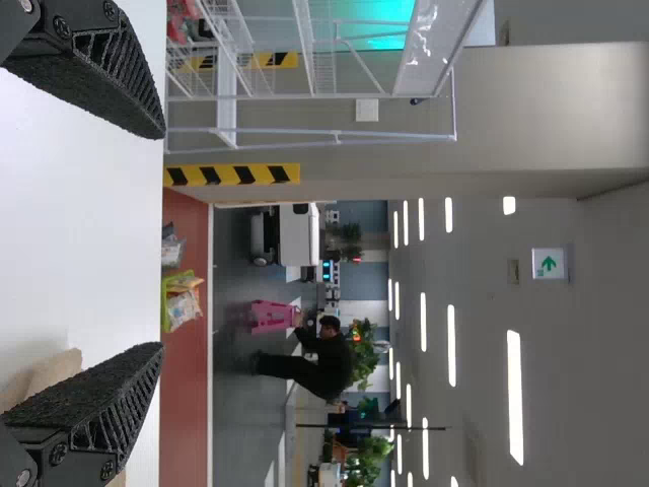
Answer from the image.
depth offset the surface at [470, 337] relative to the surface at [376, 90] - 3.29 m.
the surface at [172, 167] camera distance - 2.17 m.
the surface at [95, 285] depth value - 0.40 m.
the surface at [545, 113] distance to camera - 2.04 m.
the surface at [353, 330] depth - 9.27 m.
the surface at [305, 179] range from camera - 2.14 m.
